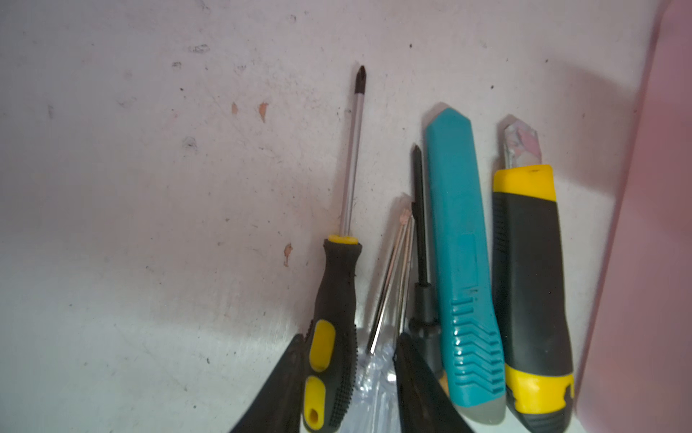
Would pulling the black-and-yellow rubber-handled screwdriver at pixel [337, 300] toward the teal utility knife at pixel [460, 244] mean dragging it to the right in the image?
A. no
B. yes
Answer:
B. yes
In which direction, rightward or leftward from the camera, would a sideways sweep of the black-and-yellow rubber-handled screwdriver at pixel [337, 300] bring it into contact with the yellow-and-black utility knife at pixel [528, 262]?
A. rightward
B. leftward
Answer:
A. rightward
If the teal utility knife at pixel [460, 244] must end up exactly halfway across the photo, which way does it travel, left or right?
A. left
B. right
Answer:
A. left
